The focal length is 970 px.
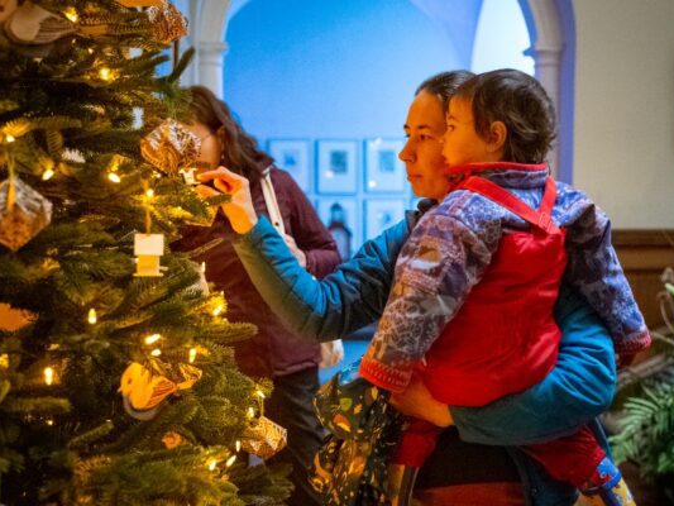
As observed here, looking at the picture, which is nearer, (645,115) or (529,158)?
(529,158)

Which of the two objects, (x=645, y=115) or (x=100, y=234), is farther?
(x=645, y=115)

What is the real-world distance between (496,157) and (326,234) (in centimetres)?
177

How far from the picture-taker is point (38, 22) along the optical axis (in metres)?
1.49

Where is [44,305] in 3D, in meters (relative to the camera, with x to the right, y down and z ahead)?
(-0.49, 0.09, 1.63)

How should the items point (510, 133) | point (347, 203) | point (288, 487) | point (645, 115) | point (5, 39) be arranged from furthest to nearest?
point (347, 203), point (645, 115), point (288, 487), point (510, 133), point (5, 39)

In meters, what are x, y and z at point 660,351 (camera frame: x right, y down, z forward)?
(1.74, 0.53, 5.24)

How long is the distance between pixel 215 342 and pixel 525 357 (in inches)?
24.0

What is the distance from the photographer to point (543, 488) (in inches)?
68.7

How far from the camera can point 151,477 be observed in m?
1.52

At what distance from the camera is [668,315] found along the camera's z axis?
6.01m

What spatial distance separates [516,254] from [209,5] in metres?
4.86

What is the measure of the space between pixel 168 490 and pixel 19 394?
29cm

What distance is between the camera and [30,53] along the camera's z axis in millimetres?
1512

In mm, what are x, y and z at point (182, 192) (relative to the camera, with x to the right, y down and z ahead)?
(-281, -109, 1765)

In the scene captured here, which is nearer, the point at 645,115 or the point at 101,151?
the point at 101,151

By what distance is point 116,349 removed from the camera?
1613 mm

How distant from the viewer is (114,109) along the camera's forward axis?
71.3 inches

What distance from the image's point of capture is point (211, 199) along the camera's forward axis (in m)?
1.81

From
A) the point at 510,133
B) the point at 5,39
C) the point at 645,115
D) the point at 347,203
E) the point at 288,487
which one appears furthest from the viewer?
the point at 347,203

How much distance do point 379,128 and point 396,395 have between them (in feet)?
30.2

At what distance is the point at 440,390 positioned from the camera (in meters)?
1.69

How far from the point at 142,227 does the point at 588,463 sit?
91 centimetres
